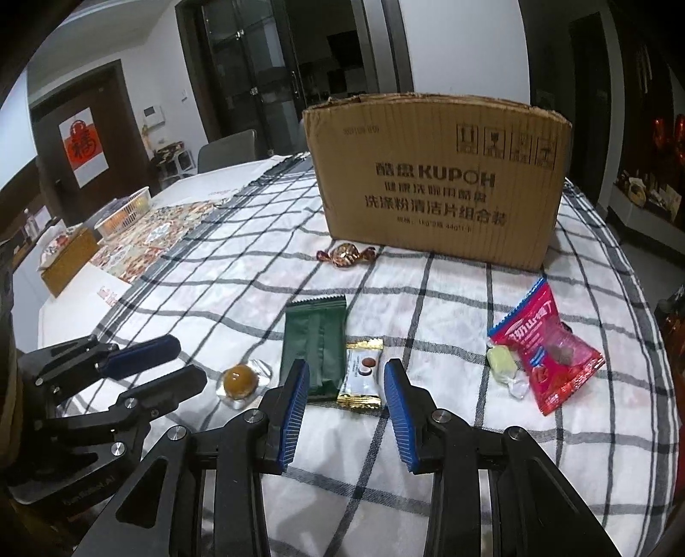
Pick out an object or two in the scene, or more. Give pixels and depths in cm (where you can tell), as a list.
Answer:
- brown box (69, 262)
- cardboard box (437, 180): 19.6 cm
- dark green packet (316, 343): 18.9 cm
- small pale green candy (502, 364): 15.0 cm
- white basket (124, 212)
- red snack bag (546, 343): 13.0 cm

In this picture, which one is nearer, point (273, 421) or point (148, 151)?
point (273, 421)

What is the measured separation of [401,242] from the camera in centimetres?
26.3

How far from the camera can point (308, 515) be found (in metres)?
0.111

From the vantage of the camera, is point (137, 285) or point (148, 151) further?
point (148, 151)

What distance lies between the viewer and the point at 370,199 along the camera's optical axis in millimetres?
240

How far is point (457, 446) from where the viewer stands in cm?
6.3

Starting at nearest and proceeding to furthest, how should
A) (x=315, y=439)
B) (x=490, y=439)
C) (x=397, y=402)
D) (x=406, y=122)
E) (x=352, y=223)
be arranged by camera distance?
(x=490, y=439) < (x=397, y=402) < (x=315, y=439) < (x=406, y=122) < (x=352, y=223)

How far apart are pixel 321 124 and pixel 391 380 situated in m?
0.212

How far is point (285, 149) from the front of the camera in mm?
1640

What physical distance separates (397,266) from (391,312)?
58 mm

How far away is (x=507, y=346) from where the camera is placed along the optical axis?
0.157 m

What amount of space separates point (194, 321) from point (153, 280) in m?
0.172

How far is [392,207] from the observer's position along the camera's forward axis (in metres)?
0.237

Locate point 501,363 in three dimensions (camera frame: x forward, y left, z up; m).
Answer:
(0.151, -0.104, -0.046)

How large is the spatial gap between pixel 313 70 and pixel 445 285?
410.7 centimetres

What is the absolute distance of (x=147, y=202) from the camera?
27.45 inches

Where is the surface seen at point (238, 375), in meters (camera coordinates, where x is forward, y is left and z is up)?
(0.172, 0.078, -0.057)
